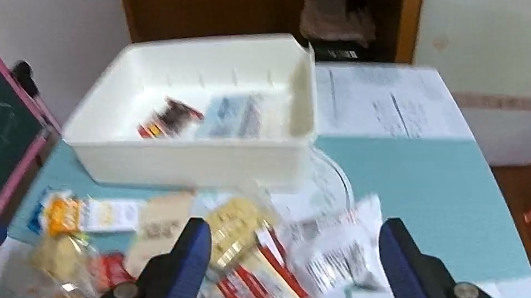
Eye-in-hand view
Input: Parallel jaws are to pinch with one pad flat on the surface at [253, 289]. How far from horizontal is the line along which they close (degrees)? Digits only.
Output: 72
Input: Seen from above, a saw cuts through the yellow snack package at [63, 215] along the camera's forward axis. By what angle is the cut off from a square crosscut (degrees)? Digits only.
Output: 9
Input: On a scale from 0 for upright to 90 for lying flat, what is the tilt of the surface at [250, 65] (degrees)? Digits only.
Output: 3
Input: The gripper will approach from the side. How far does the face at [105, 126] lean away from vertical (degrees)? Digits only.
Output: 4
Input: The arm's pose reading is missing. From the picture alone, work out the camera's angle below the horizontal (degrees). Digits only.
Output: 43
